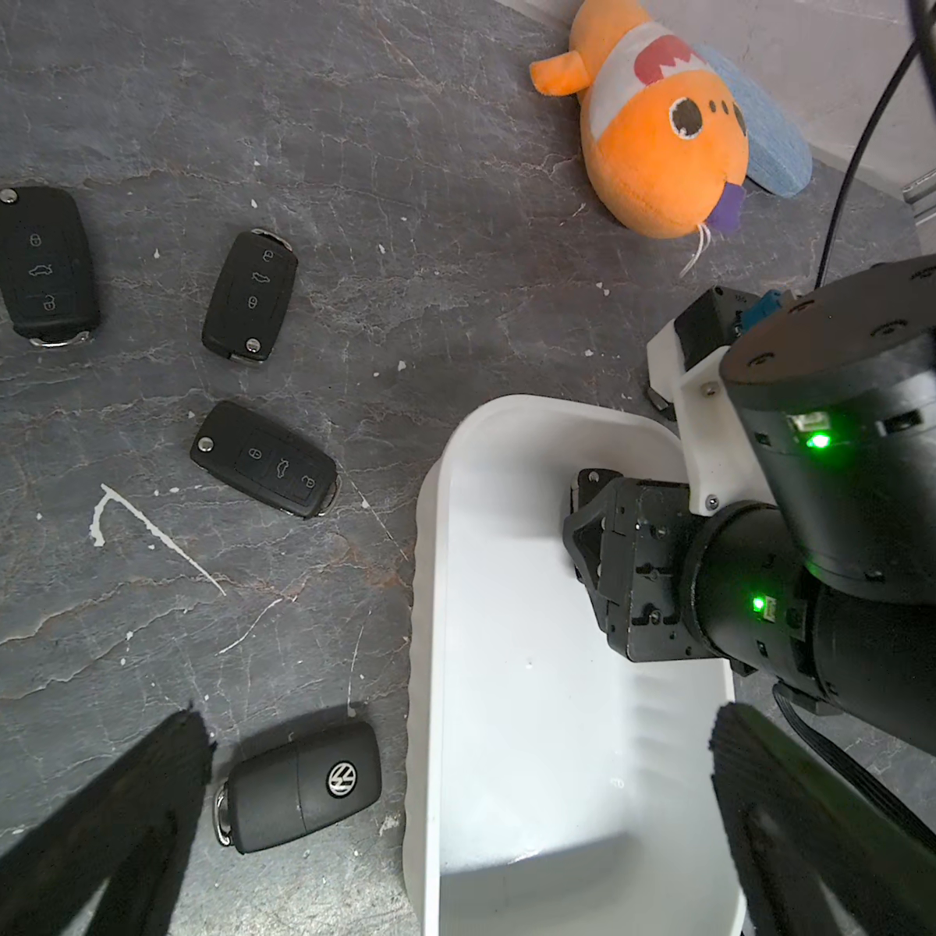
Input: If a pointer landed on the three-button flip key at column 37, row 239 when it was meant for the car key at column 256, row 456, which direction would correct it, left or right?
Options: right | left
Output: right
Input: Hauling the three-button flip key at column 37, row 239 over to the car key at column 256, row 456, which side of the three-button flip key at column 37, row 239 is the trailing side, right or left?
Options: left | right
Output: left
